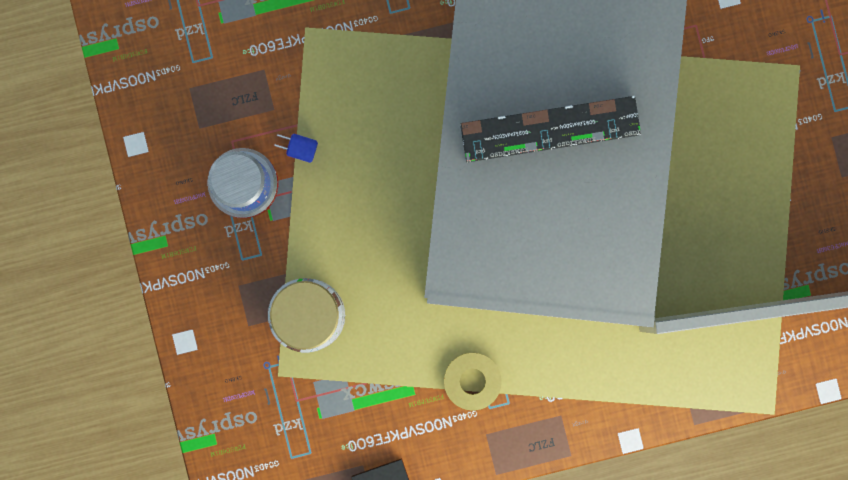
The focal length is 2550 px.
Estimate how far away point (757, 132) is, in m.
3.14
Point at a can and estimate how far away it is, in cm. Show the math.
Position in the image: (239, 181)
Edge pixels: (217, 159), (261, 203)
Apparent span = √((261 - 217)² + (203 - 159)²) = 62 px
Physical span ≈ 7.3 cm
Depth = focal length · physical span / apparent span = 2550 · 7.3 / 62 = 300.2 cm
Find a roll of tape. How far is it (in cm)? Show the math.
Position in the image: (489, 386)
Edge pixels: (444, 381), (500, 381)
Apparent span = 500 - 444 = 56 px
Physical span ≈ 6.8 cm
Depth = focal length · physical span / apparent span = 2550 · 6.8 / 56 = 309.6 cm
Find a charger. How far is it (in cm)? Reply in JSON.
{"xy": [300, 147], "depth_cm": 311.4}
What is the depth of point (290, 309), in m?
2.99
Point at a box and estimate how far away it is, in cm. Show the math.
Position in the image: (550, 129)
Edge pixels: (463, 142), (637, 115)
Apparent span = √((637 - 463)² + (142 - 115)²) = 176 px
Physical span ≈ 19.9 cm
Depth = focal length · physical span / apparent span = 2550 · 19.9 / 176 = 288.3 cm
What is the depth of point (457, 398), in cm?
311.1
